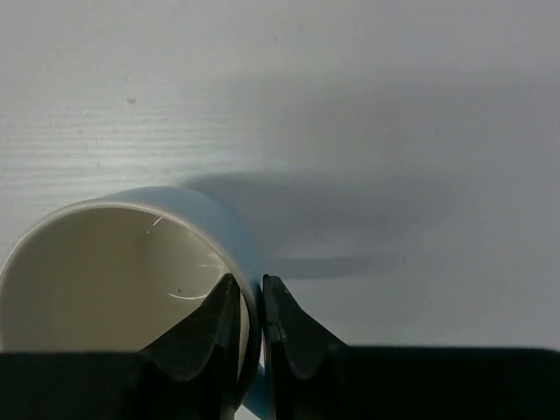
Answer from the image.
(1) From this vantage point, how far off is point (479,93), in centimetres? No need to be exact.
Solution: 22 cm.
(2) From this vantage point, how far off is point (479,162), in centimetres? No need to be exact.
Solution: 23 cm.
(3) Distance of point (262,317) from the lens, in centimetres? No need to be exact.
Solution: 12 cm.
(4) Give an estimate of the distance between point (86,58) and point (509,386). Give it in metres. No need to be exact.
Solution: 0.23 m.
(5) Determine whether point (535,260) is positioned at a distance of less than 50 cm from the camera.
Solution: Yes.
